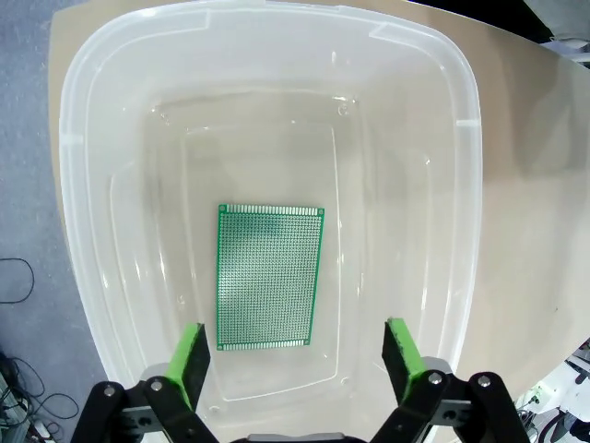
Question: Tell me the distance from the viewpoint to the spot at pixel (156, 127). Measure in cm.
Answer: 20 centimetres.

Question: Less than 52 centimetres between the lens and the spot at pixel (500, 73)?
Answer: Yes.

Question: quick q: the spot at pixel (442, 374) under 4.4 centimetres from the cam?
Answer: No.

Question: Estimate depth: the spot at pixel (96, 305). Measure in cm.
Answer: 12 centimetres.

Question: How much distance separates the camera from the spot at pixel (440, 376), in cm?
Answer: 10 centimetres.

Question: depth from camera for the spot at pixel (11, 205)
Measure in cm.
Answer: 84 centimetres.

